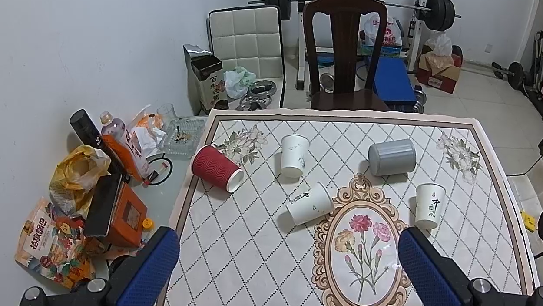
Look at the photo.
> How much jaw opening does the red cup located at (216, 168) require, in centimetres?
7.0 centimetres
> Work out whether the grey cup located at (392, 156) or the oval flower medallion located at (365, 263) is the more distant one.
the grey cup
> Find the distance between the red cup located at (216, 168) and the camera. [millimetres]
538 millimetres
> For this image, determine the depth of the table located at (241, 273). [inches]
17.3 inches
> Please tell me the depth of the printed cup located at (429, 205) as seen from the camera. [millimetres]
449 millimetres
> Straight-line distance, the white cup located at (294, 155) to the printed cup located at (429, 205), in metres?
0.297 metres
